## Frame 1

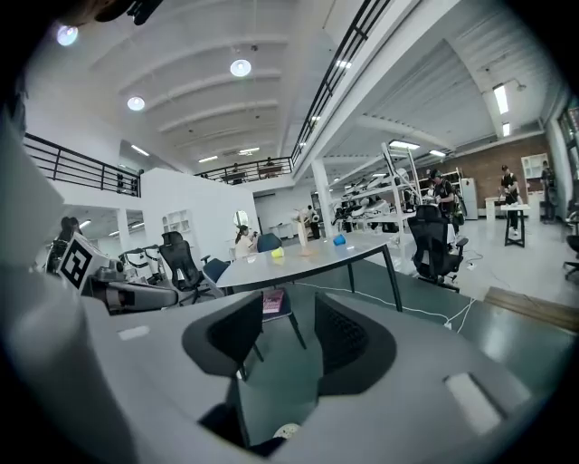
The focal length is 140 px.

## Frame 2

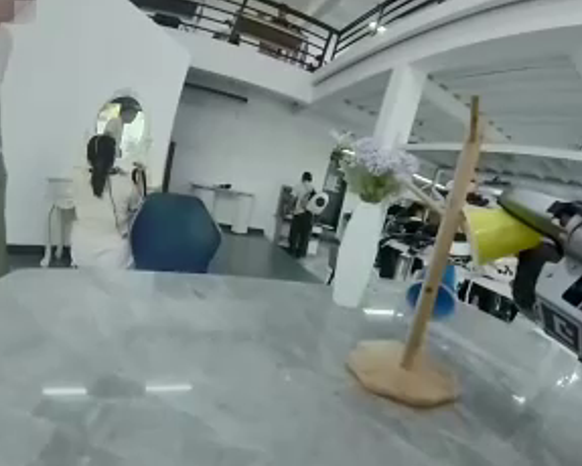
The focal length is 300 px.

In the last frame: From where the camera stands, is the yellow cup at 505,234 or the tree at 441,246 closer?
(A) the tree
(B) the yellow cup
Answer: B
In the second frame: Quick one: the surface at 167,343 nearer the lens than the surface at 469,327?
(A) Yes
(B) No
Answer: A
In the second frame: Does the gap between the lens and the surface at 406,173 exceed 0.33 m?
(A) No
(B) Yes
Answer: B
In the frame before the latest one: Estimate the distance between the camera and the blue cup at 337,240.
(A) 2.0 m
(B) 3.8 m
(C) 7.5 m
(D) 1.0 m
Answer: D
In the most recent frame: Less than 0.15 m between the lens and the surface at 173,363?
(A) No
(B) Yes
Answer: A
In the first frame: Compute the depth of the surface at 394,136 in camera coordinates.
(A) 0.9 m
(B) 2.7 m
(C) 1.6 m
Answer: B
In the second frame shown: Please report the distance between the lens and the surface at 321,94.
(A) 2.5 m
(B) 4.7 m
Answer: B
